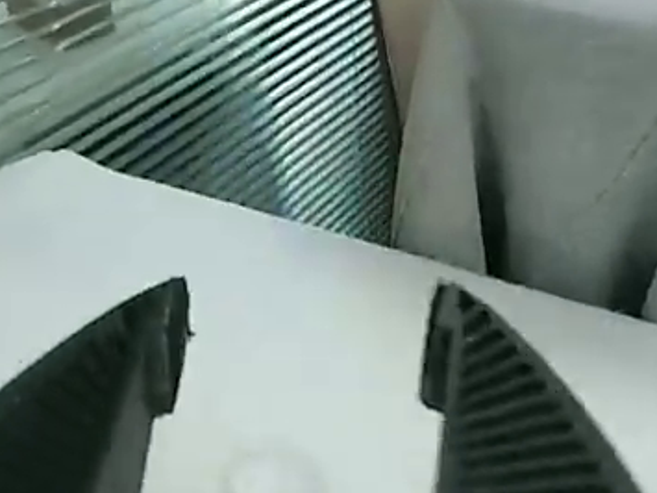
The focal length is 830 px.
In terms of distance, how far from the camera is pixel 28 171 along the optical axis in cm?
78.5

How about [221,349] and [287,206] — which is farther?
[287,206]

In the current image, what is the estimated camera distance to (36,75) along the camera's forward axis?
33.15 inches

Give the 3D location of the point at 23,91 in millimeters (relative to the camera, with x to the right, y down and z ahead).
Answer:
(-316, -159, 832)

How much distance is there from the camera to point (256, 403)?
519 millimetres

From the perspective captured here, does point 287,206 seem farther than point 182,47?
Yes

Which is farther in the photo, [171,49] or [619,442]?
[171,49]

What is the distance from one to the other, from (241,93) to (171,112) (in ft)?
0.49

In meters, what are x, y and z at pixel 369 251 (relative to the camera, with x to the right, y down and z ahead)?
(0.030, 0.003, 0.633)

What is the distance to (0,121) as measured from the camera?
81.6 centimetres

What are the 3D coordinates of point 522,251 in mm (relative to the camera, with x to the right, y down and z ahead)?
(135, 3, 600)

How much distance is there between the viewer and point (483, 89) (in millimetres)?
538

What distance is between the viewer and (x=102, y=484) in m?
0.09

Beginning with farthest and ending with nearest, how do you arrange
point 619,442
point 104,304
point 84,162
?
1. point 84,162
2. point 104,304
3. point 619,442

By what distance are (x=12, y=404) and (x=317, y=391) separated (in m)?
0.43

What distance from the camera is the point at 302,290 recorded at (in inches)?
23.75

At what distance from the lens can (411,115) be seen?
1.914 feet

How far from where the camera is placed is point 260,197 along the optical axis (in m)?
1.23

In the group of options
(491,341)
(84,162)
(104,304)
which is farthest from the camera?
(84,162)

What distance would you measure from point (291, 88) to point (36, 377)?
3.835ft

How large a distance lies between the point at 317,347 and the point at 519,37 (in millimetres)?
230

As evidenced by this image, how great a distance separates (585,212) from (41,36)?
1.905 feet

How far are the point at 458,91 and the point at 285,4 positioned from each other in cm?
70.7
